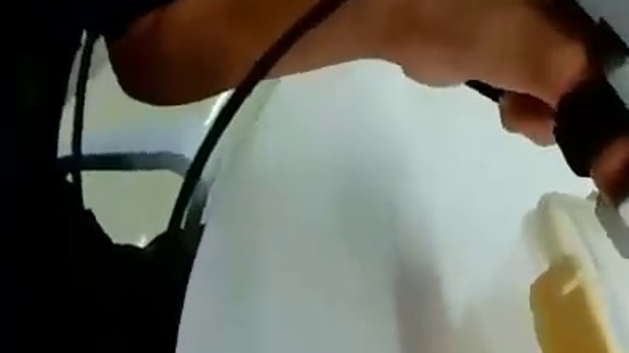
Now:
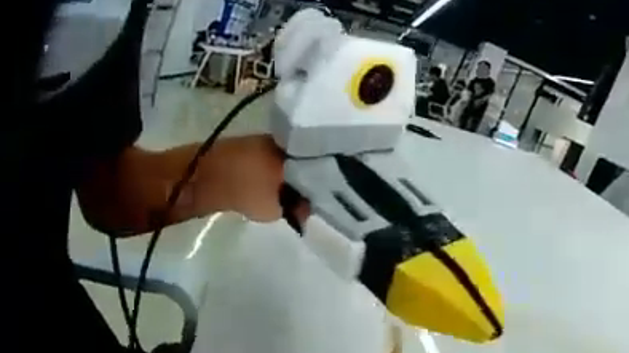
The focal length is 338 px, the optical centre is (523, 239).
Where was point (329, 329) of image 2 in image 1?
[398, 217]
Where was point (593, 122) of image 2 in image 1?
out of view
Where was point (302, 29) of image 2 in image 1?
moved
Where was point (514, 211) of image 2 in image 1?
hidden
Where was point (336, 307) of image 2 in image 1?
[404, 186]
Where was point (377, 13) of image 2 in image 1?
out of view
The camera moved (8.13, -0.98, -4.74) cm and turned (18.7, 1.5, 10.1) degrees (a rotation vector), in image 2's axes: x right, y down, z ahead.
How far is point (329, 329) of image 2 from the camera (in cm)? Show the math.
Same point in image 1: (398, 217)
Lens distortion: too large to triangulate
Depth by eye ≈ 23.9 cm
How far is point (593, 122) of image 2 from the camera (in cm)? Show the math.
Same point in image 1: out of view, so can't triangulate
Depth by eye ≈ 397.0 cm
